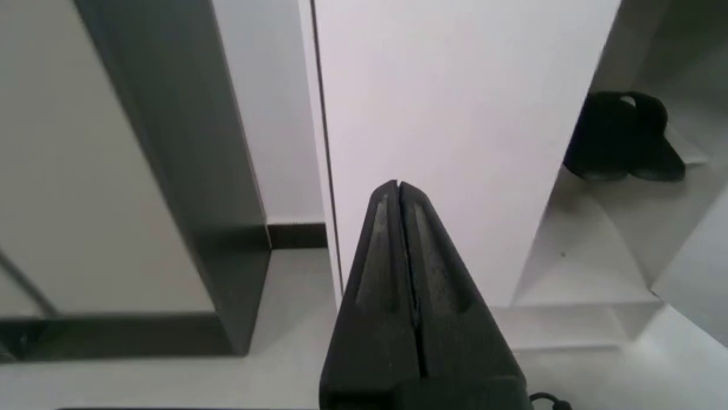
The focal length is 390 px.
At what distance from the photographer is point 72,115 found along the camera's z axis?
0.351 m

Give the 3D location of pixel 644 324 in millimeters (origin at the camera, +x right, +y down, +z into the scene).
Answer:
(423, 179, 573)

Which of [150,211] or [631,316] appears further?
[631,316]

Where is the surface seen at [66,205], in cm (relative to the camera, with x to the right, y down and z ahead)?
(-32.0, 0.1, 41.6)

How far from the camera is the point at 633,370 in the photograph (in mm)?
593

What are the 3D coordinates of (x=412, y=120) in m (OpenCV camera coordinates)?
(0.045, -0.078, 0.359)

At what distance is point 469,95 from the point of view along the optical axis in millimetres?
344

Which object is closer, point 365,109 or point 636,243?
point 365,109

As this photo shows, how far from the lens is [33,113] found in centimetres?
34.9

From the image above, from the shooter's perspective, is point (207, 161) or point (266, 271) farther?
point (266, 271)

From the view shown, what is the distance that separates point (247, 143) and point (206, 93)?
0.155m

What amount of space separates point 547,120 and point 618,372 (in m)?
0.471

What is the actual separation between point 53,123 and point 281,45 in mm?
302

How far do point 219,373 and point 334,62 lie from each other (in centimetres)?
51.1

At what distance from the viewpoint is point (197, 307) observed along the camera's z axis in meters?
0.530

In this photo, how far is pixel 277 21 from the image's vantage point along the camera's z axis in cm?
53.5

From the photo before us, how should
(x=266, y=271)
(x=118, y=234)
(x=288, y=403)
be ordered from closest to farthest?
(x=118, y=234) → (x=288, y=403) → (x=266, y=271)

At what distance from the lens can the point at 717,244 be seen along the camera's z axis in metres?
0.453

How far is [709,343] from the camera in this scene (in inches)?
24.44

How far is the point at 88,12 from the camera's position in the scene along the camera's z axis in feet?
0.994

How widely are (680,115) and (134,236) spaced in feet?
2.303

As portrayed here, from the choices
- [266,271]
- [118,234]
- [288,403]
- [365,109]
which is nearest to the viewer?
[365,109]

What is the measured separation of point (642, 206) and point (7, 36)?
76.1 cm
